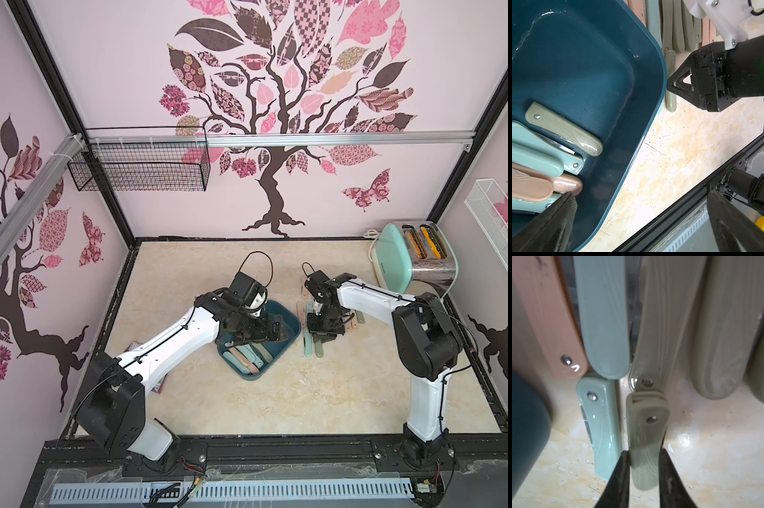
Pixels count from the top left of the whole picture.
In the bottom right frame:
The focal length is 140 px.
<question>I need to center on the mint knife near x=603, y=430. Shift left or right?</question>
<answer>left</answer>
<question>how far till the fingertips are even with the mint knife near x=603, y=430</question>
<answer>0.3 inches</answer>
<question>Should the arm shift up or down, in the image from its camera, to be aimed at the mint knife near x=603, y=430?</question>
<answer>up</answer>
